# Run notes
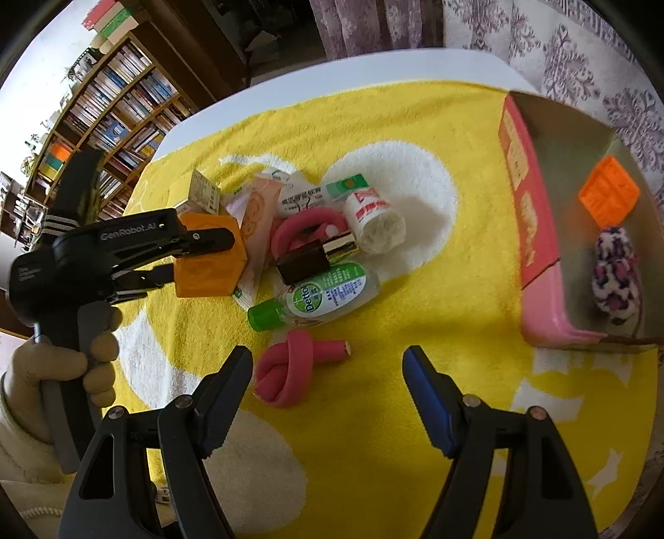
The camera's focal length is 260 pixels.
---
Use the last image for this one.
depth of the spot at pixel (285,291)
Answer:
Approximately 7.5 in
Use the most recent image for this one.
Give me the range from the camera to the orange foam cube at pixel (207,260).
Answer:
Approximately 7.2 in
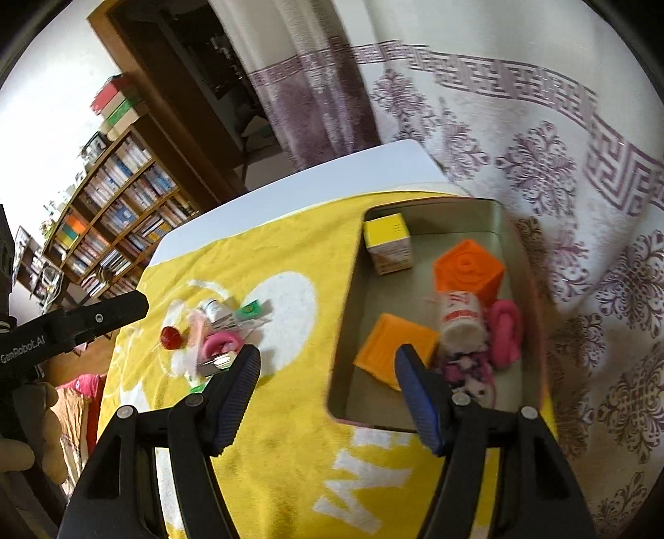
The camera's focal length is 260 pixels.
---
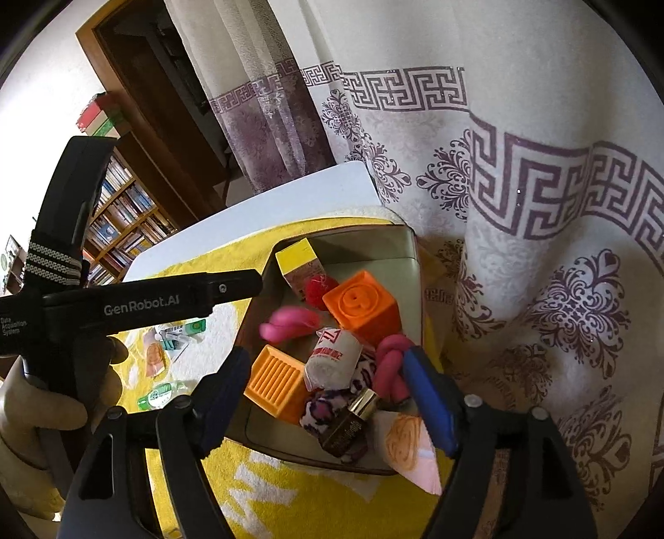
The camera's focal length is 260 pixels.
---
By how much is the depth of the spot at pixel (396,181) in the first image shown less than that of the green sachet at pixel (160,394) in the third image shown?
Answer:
2.3 in
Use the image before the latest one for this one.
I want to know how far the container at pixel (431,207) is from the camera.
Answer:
Approximately 11.1 in
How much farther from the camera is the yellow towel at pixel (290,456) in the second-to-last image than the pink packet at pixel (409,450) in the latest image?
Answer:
3.9 in
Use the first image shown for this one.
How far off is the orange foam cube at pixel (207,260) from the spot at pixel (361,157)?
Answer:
Approximately 7.1 in
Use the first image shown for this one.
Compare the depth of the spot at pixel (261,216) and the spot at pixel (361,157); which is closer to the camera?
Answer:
The spot at pixel (261,216)
